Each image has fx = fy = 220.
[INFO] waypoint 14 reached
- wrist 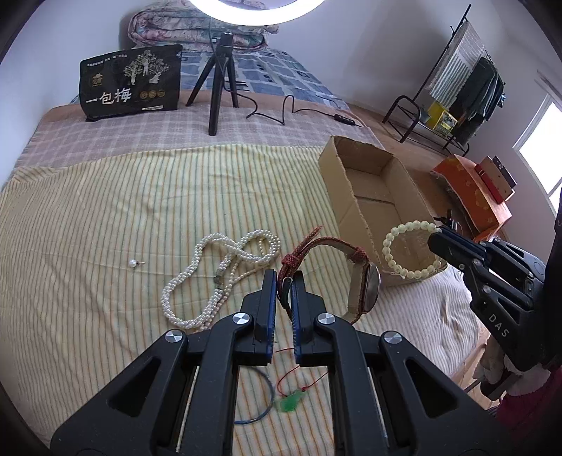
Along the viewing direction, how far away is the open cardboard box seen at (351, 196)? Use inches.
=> 10.7 in
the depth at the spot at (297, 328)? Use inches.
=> 2.8 in
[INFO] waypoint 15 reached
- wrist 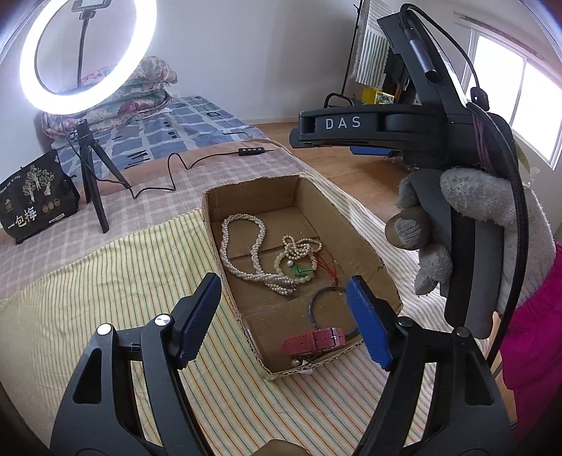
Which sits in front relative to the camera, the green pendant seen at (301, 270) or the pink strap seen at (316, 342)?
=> the pink strap
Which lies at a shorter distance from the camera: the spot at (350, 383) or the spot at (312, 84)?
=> the spot at (350, 383)
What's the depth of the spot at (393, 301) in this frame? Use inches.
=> 8.2 in
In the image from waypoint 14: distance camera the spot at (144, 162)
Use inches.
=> 10.7 in
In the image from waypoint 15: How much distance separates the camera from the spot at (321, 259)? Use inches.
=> 11.9 in
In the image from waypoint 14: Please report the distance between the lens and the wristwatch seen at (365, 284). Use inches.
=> 4.2 in
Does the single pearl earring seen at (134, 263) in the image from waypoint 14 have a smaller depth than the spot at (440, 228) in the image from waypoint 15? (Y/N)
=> N
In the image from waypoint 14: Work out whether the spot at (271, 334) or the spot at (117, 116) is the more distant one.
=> the spot at (117, 116)
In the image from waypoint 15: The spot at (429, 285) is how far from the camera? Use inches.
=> 4.4 in
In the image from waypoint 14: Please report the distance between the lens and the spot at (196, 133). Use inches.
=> 13.9 in
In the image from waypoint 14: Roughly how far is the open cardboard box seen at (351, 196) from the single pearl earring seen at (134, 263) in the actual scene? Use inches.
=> 10.8 in
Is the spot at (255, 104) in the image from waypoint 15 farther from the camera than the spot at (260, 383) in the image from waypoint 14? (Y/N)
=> Y
